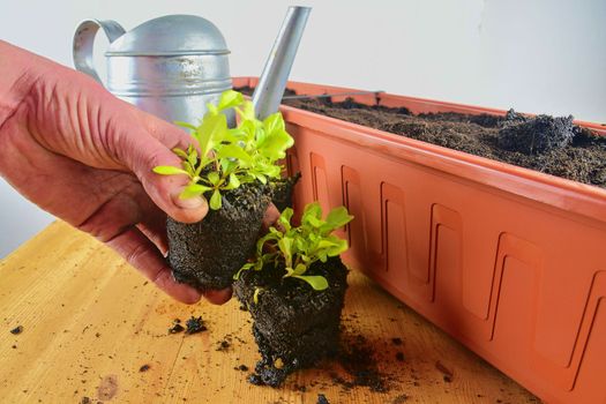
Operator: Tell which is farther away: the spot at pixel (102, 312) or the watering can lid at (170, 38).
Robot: watering can lid at (170, 38)
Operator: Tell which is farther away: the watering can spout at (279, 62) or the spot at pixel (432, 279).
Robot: watering can spout at (279, 62)
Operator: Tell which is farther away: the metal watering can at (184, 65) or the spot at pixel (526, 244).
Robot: metal watering can at (184, 65)
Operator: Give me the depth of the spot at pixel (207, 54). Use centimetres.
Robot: 83.7
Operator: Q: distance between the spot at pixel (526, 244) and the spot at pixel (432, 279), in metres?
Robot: 0.125
